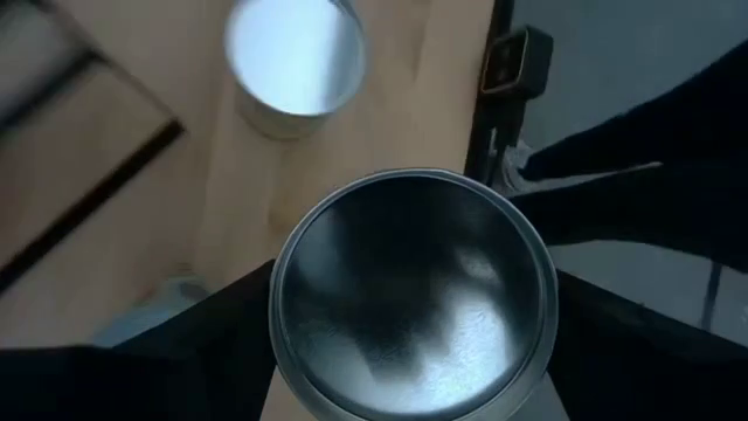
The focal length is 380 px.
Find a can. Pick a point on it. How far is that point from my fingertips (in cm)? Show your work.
Where the fingertips would meet: at (411, 280), depth ≈ 11.0 cm
Can: at (295, 39), depth ≈ 17.8 cm
Ahead = object depth − fingertip depth = 17.8 − 11.0 = 6.8 cm
Right of the fingertips ≈ -4.9 cm
Down from the fingertips ≈ -10.2 cm
Straight-line distance = √(ahead² + right² + down²) = √(6.8² + (-4.9)² + (-10.2)²) = 13.2 cm
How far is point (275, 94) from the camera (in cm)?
17.6
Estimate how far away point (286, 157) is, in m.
0.27
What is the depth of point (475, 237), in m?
0.08
